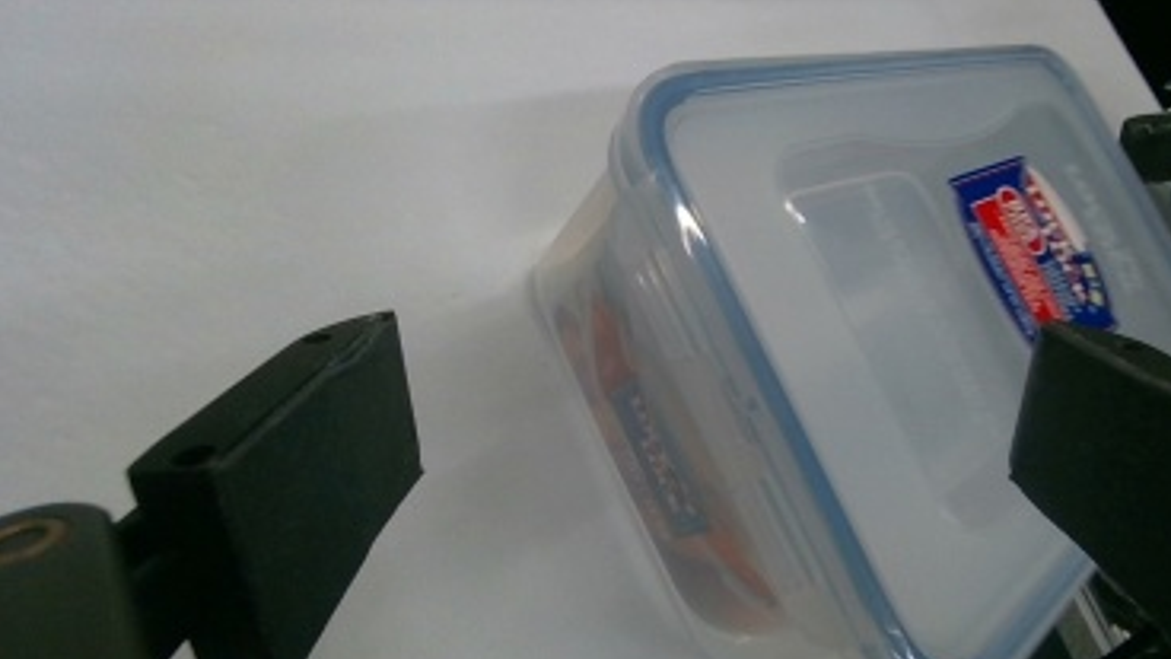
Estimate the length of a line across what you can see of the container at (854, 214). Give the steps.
True size ~ 12.2 cm
Edges: (746, 62), (1036, 643)
Size in pixels = sqrt((1036 - 746)**2 + (643 - 62)**2) = 649 px
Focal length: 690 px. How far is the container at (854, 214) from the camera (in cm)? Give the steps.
Distance from the camera = focal length * true size / size in pixels = 690 * 12.2 / 649 = 13.0 cm
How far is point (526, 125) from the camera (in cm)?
19.1
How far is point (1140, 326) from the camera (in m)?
0.184
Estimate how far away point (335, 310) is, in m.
0.148
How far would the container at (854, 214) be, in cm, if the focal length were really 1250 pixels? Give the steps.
Distance from the camera = focal length * true size / size in pixels = 1250 * 12.2 / 649 = 23.5 cm
